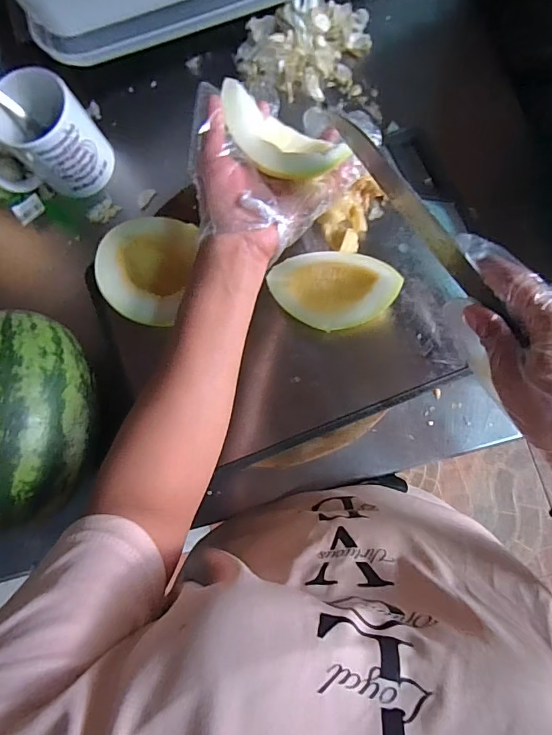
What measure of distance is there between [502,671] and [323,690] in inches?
3.10

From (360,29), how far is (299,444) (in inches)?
17.24

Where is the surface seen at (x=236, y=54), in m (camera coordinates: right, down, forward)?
(-0.043, -0.341, 0.487)

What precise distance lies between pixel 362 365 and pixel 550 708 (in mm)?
329

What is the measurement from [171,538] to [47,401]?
0.147 meters

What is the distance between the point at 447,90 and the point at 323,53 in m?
0.141

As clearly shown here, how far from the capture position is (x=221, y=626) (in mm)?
191

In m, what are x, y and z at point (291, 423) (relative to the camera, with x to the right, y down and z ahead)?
(0.017, 0.059, 0.474)

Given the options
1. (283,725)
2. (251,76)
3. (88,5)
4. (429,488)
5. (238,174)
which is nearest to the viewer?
(283,725)

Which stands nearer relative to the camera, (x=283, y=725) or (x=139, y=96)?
(x=283, y=725)

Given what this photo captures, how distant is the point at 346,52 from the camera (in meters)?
0.485

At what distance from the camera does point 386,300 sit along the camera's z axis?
369 millimetres

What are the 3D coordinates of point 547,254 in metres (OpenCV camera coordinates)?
(0.292, -0.122, 0.480)

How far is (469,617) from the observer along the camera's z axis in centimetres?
22.7

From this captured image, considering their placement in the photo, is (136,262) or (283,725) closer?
(283,725)

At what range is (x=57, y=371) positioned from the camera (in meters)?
0.365

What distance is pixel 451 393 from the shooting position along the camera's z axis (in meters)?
0.426

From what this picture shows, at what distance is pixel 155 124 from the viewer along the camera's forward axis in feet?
1.722

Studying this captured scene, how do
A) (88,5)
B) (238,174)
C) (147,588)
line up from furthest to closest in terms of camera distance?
(88,5) > (238,174) > (147,588)

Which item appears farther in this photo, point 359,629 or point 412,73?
point 412,73

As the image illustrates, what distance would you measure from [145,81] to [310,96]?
0.191 meters

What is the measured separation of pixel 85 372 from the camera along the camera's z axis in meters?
0.390

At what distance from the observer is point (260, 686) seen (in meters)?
0.170
